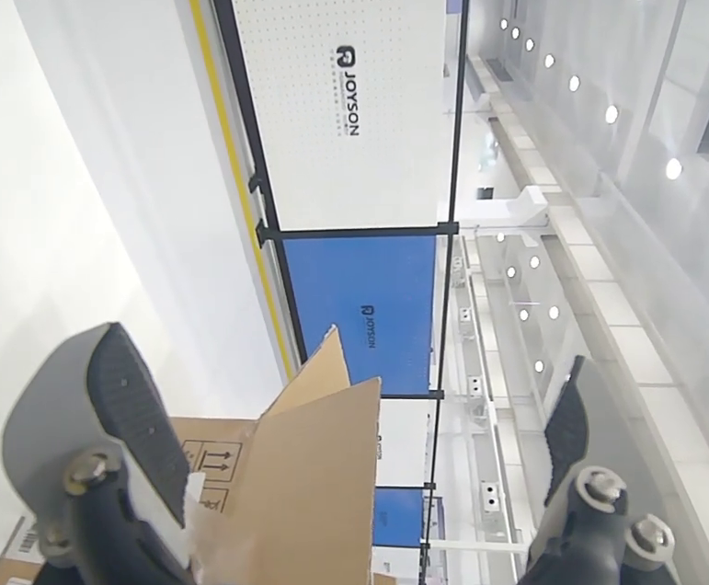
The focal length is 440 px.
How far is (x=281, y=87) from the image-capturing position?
2.223 meters

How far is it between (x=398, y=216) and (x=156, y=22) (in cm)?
143.7

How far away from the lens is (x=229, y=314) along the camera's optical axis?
227.3 cm

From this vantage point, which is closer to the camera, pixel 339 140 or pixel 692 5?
pixel 339 140

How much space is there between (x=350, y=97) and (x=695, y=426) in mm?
6401

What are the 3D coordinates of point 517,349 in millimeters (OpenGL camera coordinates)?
(3324, -1172, -8917)

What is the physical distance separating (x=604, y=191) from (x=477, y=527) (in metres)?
6.191

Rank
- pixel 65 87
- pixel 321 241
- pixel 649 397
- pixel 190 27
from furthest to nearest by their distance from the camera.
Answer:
pixel 649 397 > pixel 321 241 > pixel 190 27 > pixel 65 87

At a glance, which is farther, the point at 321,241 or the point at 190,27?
the point at 321,241

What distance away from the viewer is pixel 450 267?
2.742m

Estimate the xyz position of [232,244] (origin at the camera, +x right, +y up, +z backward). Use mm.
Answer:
(-630, 250, -2303)

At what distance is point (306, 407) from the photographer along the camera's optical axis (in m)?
0.322

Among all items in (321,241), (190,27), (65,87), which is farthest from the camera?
(321,241)

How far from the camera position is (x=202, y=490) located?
30.9 centimetres

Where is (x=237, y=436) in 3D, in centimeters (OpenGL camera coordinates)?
(-9.4, -11.6, -34.5)

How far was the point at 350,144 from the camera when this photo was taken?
92.17 inches

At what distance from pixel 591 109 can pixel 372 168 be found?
8013 mm

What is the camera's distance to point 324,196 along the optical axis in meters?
2.526

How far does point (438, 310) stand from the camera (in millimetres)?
2914

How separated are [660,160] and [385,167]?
638.1 centimetres

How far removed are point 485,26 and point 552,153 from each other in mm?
3540

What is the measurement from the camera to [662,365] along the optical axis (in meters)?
6.332

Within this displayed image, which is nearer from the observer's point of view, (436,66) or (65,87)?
(65,87)
